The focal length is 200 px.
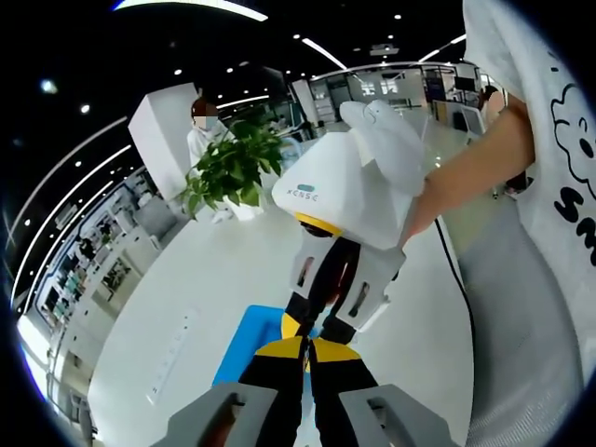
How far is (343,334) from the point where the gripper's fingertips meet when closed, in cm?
4.1

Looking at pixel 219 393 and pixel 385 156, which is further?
pixel 385 156

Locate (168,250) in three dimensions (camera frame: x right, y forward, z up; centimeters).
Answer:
(-68.9, 78.9, -4.4)

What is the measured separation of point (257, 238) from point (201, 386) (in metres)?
0.438

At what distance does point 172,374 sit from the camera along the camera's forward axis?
0.297 m

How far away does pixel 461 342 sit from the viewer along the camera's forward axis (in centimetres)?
20.5

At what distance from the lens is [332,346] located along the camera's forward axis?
10.1 centimetres

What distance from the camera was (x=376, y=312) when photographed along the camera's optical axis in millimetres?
141

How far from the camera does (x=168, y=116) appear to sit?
159.5 cm

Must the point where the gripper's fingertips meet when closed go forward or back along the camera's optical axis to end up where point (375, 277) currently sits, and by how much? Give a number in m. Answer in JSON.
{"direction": "forward", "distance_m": 0.027}

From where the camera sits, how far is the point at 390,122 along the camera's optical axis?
0.098 metres

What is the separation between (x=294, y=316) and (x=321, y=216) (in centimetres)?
10.8

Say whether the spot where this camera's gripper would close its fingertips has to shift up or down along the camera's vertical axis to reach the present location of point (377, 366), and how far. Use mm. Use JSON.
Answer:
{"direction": "down", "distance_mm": 123}

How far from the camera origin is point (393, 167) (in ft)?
0.318

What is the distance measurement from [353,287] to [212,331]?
37.4 centimetres

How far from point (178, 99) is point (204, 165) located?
238.0cm

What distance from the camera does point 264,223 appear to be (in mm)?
644

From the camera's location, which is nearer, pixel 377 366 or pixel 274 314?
pixel 377 366

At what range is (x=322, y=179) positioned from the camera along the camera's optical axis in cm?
10.6

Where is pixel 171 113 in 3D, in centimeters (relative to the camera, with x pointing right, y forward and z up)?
(-170.8, 162.1, 159.5)

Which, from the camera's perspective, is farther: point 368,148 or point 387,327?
point 387,327

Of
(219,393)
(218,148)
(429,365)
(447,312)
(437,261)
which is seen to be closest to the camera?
(219,393)

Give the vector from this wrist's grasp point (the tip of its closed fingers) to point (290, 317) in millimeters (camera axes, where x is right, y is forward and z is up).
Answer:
(-22, 60, -12)

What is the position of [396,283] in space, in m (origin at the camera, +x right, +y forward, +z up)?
(0.157, 0.331, -0.076)

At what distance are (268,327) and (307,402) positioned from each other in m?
0.161

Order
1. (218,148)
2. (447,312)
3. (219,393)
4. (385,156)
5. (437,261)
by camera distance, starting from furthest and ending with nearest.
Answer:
(218,148), (437,261), (447,312), (385,156), (219,393)

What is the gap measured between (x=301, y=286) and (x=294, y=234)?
0.373m
